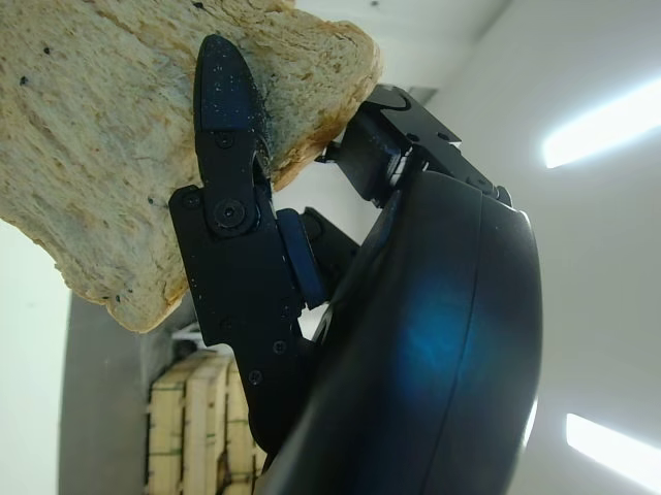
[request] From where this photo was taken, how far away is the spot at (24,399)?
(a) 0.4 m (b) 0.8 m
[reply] a
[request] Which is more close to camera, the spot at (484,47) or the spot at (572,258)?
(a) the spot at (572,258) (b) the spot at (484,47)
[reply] a
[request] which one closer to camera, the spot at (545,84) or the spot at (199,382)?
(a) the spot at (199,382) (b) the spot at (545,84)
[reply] b
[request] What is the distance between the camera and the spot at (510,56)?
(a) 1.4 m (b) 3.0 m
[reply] b
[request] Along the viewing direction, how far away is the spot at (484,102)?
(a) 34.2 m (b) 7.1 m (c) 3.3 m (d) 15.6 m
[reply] c
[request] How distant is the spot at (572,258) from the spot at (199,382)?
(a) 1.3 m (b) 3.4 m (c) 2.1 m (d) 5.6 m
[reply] b
